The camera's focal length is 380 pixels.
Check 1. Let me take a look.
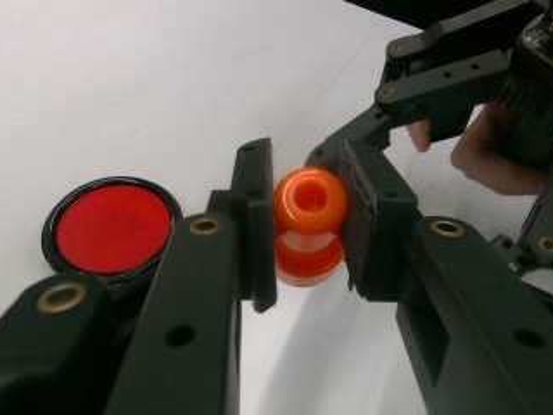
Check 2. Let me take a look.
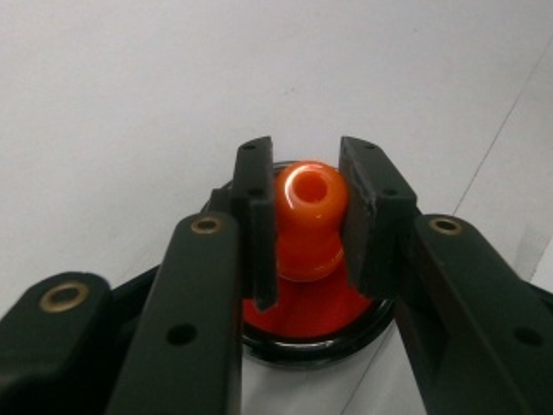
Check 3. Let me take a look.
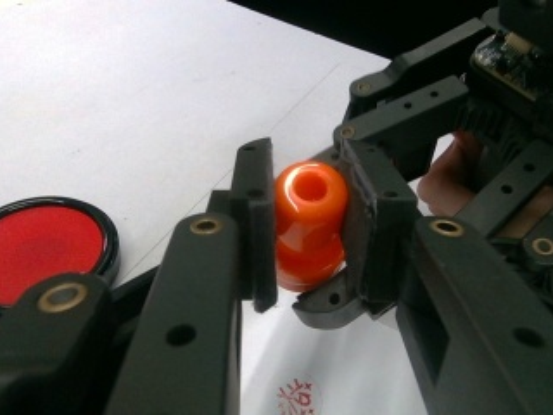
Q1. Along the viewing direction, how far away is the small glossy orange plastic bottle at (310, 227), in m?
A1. 0.097 m.

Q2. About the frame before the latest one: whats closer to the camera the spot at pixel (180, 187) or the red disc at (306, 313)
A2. The red disc at (306, 313).

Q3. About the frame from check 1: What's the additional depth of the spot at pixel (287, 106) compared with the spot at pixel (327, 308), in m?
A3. 0.103 m.

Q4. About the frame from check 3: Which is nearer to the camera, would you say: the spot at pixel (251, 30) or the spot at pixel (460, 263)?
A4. The spot at pixel (460, 263).

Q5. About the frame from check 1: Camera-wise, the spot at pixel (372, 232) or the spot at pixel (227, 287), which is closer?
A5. The spot at pixel (227, 287).

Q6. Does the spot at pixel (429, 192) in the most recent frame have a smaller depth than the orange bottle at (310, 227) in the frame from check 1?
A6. No.

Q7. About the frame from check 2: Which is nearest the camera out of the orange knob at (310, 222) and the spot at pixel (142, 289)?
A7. The spot at pixel (142, 289).

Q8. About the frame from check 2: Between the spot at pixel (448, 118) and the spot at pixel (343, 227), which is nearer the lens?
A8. The spot at pixel (343, 227).

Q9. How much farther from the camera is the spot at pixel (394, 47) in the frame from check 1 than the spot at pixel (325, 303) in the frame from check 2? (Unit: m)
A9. 0.053 m.

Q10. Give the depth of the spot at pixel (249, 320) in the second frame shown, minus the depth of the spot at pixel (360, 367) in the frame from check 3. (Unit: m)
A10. -0.066 m.

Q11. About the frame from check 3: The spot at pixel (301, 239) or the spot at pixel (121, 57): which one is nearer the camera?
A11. The spot at pixel (301, 239).

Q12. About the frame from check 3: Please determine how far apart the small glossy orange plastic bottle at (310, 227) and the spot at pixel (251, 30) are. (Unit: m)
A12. 0.385 m.

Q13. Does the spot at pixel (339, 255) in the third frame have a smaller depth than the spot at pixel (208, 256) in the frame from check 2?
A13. No.

